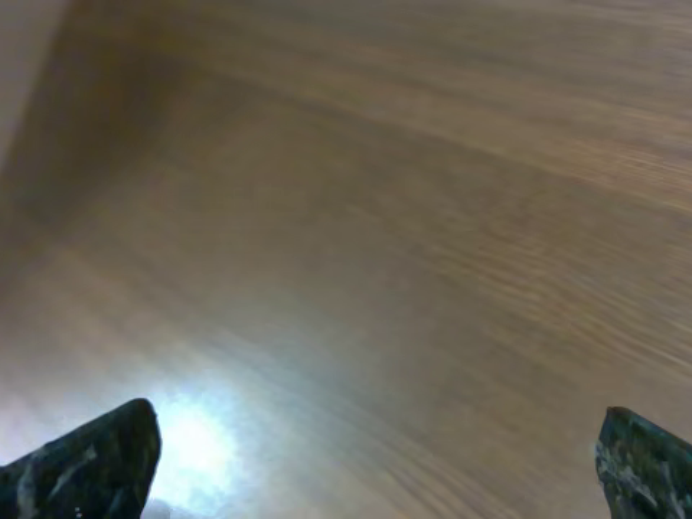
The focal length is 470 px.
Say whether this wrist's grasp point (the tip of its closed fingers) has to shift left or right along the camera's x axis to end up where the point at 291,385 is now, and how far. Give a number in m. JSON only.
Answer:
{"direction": "left", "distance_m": 0.055}

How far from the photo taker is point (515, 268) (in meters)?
0.34

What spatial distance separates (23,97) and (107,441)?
0.83 m

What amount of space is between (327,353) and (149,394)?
0.23 m

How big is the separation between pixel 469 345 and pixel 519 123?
179 mm

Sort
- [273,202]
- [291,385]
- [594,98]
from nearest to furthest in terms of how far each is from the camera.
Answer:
[594,98], [291,385], [273,202]

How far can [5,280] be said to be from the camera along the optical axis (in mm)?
698

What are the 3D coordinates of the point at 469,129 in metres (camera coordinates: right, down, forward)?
(0.102, -0.108, 0.380)

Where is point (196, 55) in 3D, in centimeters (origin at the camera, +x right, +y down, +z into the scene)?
(-17.7, -24.4, 57.1)

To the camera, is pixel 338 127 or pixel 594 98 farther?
pixel 338 127

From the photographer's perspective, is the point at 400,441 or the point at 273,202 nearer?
the point at 400,441

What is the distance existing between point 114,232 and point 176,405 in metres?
0.23

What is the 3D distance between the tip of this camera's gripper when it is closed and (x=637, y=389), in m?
0.27

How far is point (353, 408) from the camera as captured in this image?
39.1 cm

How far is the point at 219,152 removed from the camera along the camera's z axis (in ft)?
1.72

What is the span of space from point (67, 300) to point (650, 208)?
0.65 meters

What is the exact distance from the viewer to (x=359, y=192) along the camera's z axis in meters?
0.42

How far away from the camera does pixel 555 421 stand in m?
0.31

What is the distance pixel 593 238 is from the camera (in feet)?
1.05

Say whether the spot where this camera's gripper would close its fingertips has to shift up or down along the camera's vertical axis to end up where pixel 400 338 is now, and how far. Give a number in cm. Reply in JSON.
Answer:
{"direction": "down", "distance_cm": 3.0}

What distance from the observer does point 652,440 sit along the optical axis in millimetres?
74

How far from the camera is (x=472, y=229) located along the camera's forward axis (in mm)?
365

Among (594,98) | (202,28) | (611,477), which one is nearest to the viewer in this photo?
(611,477)

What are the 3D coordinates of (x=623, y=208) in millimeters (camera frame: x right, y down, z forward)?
(194, -36, 312)

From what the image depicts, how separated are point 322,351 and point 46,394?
407 mm

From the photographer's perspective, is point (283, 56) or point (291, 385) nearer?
point (291, 385)

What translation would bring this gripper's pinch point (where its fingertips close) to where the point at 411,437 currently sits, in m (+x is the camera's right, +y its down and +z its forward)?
(0.044, 0.104, 0.268)
